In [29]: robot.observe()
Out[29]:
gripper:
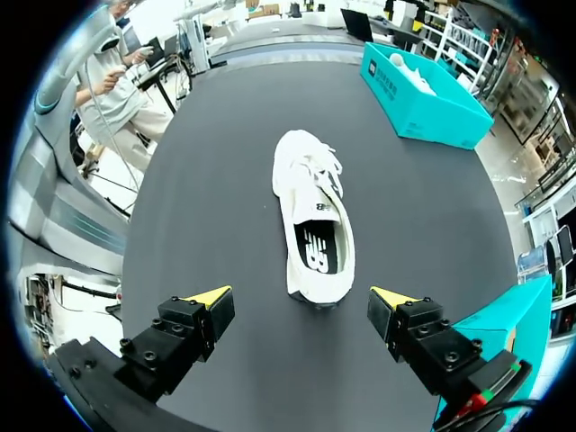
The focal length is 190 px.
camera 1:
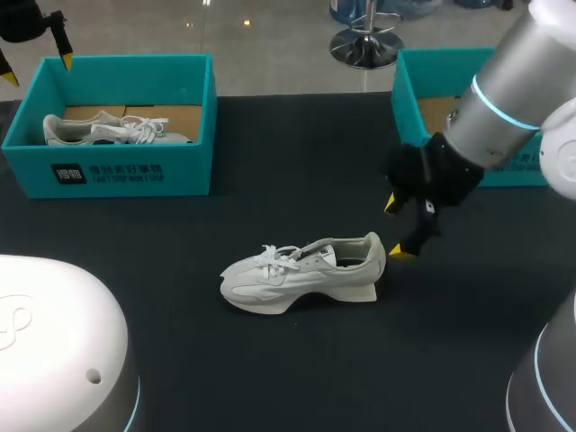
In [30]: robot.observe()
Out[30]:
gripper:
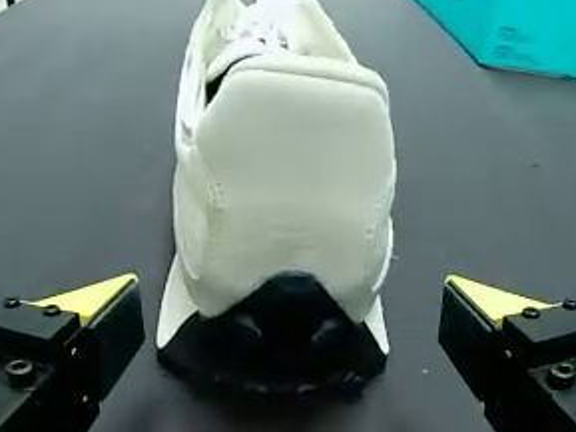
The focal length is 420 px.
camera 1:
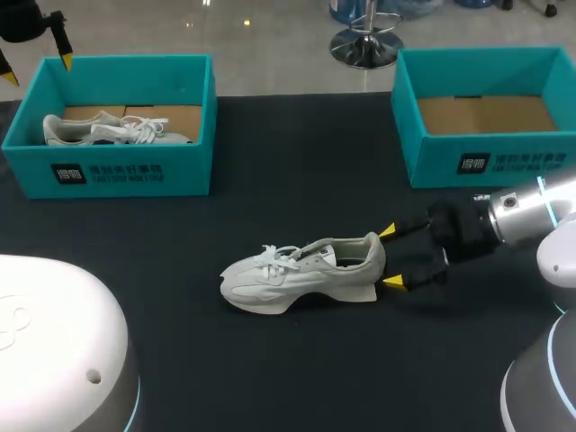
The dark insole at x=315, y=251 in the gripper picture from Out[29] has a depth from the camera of 25 centimeters.
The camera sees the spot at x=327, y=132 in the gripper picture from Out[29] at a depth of 38 centimeters.
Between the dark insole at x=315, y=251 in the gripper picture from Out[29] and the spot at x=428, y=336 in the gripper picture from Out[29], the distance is 20 centimeters.
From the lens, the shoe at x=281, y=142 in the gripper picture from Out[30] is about 9 centimeters away.
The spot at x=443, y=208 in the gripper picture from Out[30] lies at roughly 23 centimeters from the camera.
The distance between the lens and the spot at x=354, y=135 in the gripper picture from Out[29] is 38 centimeters.
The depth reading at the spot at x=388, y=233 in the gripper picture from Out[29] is 30 centimeters.
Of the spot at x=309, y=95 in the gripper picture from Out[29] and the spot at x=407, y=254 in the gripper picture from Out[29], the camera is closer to the spot at x=407, y=254 in the gripper picture from Out[29].
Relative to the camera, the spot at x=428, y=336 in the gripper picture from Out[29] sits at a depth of 5 centimeters.
